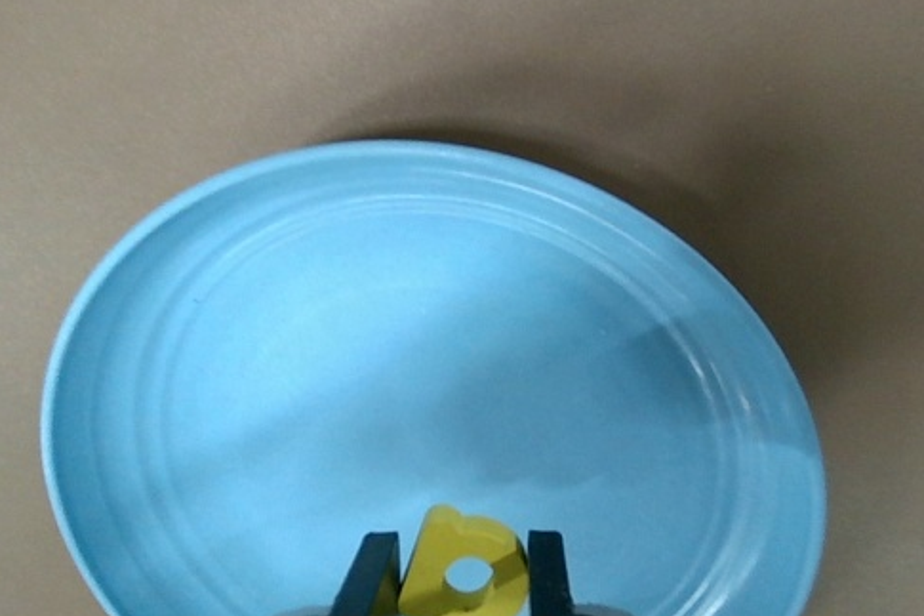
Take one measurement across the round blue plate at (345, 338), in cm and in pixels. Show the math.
Physical size ≈ 17.8 cm
Edge pixels: (44, 403), (800, 395)
Size in the image = √((800 - 44)² + (403 - 395)²) = 756 px
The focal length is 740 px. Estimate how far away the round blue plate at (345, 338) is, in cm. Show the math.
Distance from the camera = focal length × physical size / size in the image = 740 × 17.8 / 756 = 17.4 cm
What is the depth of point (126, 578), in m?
0.208
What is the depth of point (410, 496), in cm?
20.7
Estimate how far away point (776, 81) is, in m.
0.162
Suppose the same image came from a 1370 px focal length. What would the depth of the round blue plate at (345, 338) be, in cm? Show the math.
Distance from the camera = focal length × physical size / size in the image = 1370 × 17.8 / 756 = 32.3 cm
